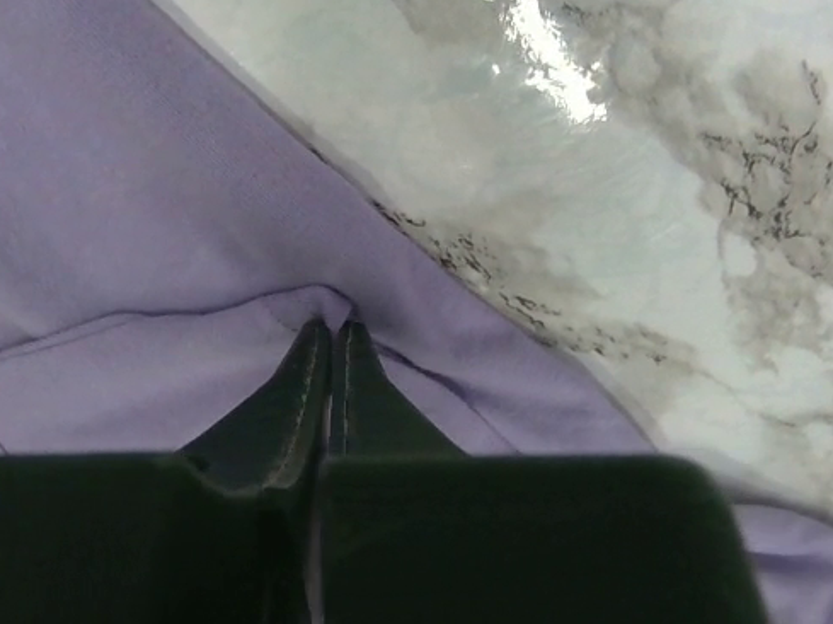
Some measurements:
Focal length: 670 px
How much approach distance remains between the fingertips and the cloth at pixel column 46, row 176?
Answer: 18 millimetres
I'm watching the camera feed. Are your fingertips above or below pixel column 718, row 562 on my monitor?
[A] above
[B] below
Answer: [A] above
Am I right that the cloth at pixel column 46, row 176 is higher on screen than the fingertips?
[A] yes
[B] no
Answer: [A] yes
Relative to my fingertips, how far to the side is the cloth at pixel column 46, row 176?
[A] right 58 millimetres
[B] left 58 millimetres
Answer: [B] left 58 millimetres
